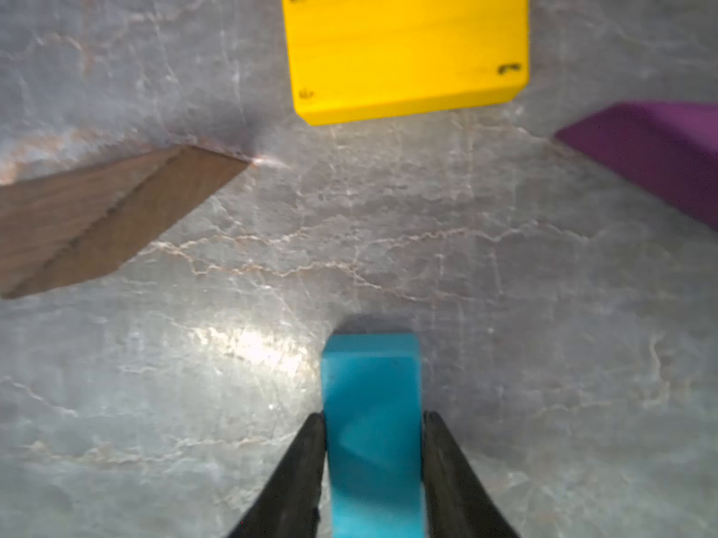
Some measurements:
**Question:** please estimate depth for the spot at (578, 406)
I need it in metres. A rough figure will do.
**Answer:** roughly 0.10 m

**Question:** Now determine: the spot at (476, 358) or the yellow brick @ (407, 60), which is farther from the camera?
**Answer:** the spot at (476, 358)

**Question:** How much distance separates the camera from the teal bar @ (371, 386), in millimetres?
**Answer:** roughly 86 mm

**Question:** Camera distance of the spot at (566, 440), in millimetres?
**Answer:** roughly 100 mm

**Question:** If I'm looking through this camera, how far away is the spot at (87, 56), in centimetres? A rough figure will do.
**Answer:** roughly 10 cm

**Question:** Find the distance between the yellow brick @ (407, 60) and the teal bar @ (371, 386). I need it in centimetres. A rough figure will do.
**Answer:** roughly 8 cm

